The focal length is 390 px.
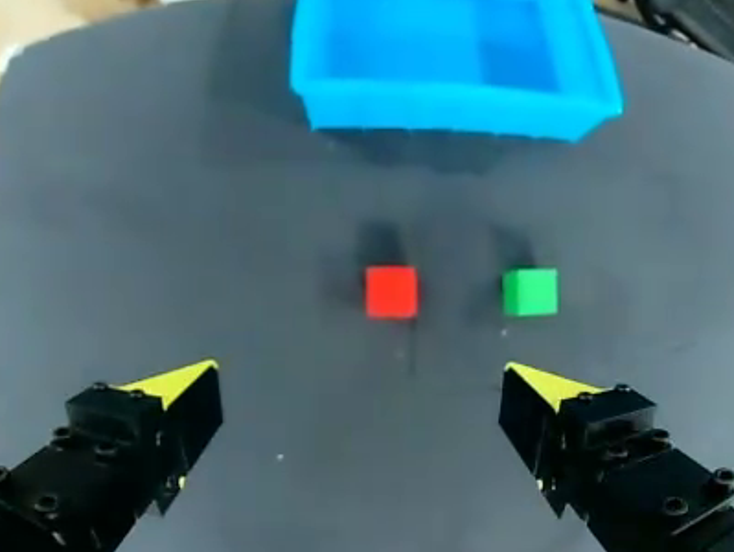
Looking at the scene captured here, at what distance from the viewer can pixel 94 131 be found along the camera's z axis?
0.871 feet

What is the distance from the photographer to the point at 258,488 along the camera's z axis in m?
0.261

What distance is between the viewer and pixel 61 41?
0.266m

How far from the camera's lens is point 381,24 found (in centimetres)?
27.9

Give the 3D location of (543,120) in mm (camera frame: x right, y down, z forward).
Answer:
(129, -109, 244)

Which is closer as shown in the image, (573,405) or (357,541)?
(573,405)

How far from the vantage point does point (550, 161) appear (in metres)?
0.280

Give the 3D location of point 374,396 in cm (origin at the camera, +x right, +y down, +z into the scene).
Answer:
(0.5, 8.6, 26.8)

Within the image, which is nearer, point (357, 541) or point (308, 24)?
point (308, 24)

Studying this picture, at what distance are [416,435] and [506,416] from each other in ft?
0.599

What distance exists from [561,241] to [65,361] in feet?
1.386

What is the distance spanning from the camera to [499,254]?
27.5 cm

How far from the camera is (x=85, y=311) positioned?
0.845ft

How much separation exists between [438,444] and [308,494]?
0.346ft

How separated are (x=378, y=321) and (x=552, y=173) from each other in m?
0.180

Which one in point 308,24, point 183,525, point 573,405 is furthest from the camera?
point 183,525

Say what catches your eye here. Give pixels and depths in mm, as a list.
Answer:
- red cube (394, 293): 242 mm
- green cube (528, 293): 246 mm
- blue box (455, 105): 232 mm

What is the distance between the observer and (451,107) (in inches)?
9.24
